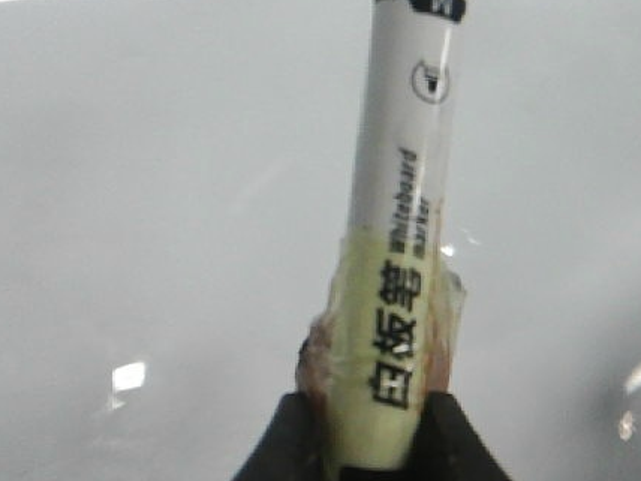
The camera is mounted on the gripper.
Operator: how far apart the spot at <277, 38> and the spot at <138, 134>
(Unit: metres) No need to be exact. Leave out the unit.
Robot: 0.06
Operator: camera distance: the spot at <602, 153> less than the spot at <138, 134>? Write 1 for yes and 0 for no.
Robot: 0
Operator: Distance of the spot at <602, 153> relative to the spot at <220, 285>? (Unit: metres) No need to be exact. Leave out the unit.
Robot: 0.20
Operator: How far away from the viewer does the spot at <220, 285> sit? (Unit: metres) No need to be exact. Leave out the unit.
Robot: 0.22
